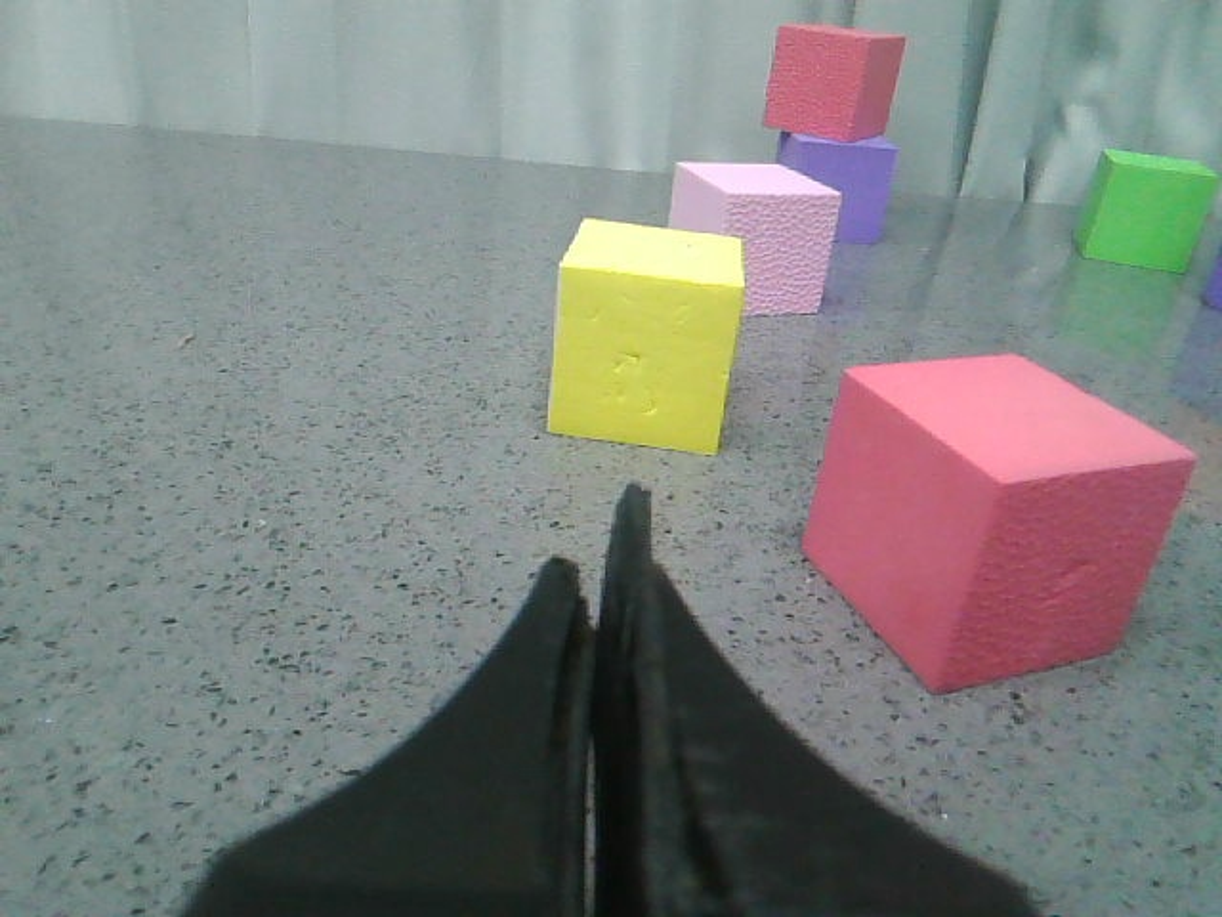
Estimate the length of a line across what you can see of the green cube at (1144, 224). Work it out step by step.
Actual size ~ 6.9 cm
Opposite edges: (1136, 267), (1158, 156)
Apparent size = sqrt((1158 - 1136)**2 + (267 - 156)**2) = 113 px
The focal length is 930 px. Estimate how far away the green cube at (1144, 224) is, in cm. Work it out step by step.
Depth = focal length * actual size / apparent size = 930 * 6.9 / 113 = 56.8 cm
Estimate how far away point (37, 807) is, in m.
0.17
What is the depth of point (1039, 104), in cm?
74.5
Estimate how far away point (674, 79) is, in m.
0.71
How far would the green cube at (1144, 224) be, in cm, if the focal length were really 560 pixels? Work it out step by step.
Depth = focal length * actual size / apparent size = 560 * 6.9 / 113 = 34.2 cm
